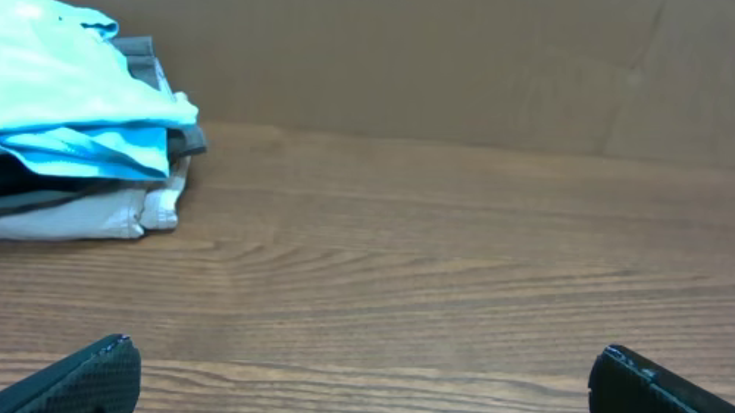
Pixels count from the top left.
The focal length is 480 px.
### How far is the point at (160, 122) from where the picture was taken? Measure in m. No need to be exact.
0.36

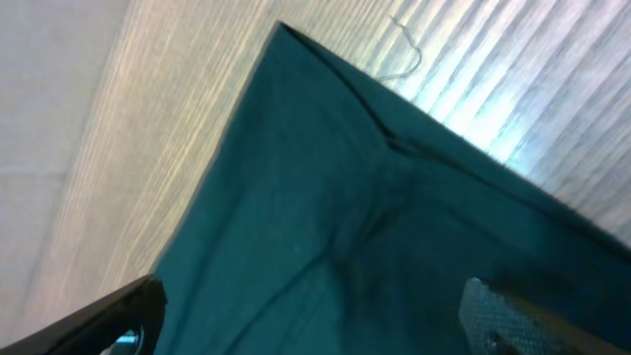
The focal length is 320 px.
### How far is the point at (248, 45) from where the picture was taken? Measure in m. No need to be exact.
0.22

